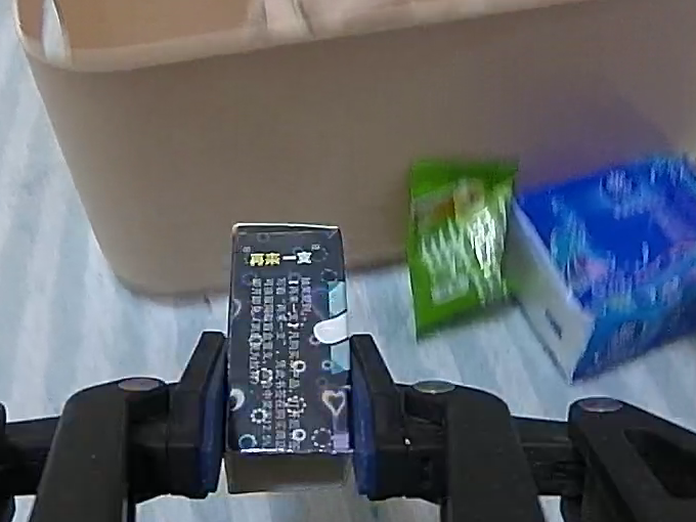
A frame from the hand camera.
Question: Let's figure out how wide the dark box at (288, 339) is. A rough figure will do.
Answer: Something like 22 mm.

